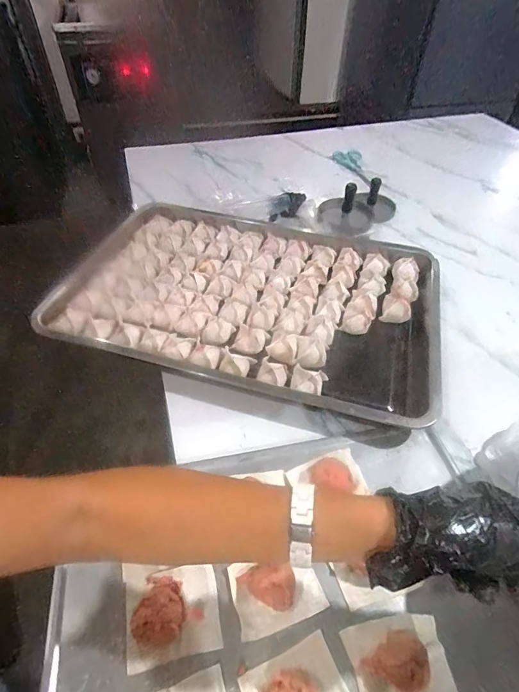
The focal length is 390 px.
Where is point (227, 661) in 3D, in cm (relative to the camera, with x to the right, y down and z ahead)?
(-2.8, 28.2, 34.7)

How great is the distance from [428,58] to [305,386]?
2.075 m

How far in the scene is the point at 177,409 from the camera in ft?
1.713

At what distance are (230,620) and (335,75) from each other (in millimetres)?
2675

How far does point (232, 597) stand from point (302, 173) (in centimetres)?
97.7

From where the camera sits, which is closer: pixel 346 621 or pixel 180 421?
pixel 346 621

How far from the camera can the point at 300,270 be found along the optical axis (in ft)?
2.287

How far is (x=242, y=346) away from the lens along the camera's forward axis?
57.4 cm

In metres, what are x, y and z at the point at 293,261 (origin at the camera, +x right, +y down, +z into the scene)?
(0.061, -0.151, 0.691)

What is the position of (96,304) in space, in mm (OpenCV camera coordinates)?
(-259, -66, 618)

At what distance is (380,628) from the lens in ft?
1.209

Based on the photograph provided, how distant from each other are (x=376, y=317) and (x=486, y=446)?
0.816ft

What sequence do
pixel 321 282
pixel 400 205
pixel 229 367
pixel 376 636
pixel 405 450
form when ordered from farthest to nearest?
pixel 400 205 > pixel 321 282 > pixel 229 367 > pixel 405 450 > pixel 376 636

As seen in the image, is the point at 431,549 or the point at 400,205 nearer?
the point at 431,549

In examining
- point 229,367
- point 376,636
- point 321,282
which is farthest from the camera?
point 321,282

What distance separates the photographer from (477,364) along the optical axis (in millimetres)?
581

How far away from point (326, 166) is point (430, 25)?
1.315 metres

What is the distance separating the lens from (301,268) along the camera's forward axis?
0.697 m

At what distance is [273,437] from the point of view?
0.499m

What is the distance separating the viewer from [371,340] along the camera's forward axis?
62.9 centimetres

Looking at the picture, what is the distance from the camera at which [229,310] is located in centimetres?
61.5

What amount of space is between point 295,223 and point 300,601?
65.7 centimetres

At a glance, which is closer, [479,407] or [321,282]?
[479,407]
